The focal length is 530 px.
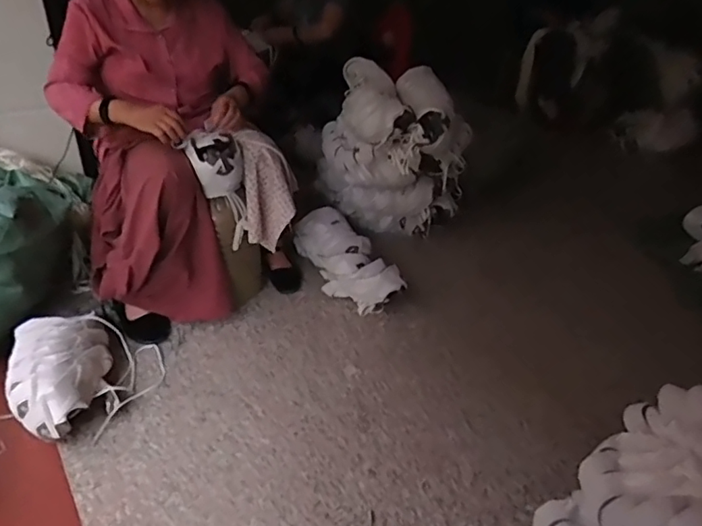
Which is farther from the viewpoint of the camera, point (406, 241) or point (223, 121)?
point (406, 241)

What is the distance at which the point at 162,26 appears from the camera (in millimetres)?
1469

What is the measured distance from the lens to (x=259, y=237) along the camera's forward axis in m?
1.372

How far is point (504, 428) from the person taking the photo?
115.6 cm

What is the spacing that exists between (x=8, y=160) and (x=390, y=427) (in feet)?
4.288

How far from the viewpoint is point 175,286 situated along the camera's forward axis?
4.419ft

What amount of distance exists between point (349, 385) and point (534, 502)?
1.501 ft

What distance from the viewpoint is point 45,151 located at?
165.7cm

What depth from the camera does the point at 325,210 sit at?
1.597 metres

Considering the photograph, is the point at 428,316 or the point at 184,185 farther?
the point at 428,316

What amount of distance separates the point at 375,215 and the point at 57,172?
3.328 ft

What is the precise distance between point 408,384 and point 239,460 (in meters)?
0.427

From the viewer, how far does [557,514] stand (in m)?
0.884

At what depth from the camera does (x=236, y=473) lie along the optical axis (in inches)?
40.74

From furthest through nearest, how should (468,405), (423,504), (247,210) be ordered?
(247,210), (468,405), (423,504)

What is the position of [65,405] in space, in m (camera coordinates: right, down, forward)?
(-0.558, 0.278, 1.042)

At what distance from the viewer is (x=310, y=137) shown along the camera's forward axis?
231.2 centimetres

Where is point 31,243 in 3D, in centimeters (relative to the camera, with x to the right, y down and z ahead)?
(-69.3, -4.3, 115.8)

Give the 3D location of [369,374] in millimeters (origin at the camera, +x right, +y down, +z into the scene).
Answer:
(45, 269, 1288)

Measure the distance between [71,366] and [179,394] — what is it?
22.9cm

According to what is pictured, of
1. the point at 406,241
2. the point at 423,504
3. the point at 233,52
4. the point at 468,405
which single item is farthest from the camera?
the point at 406,241

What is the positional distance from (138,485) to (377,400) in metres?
0.520
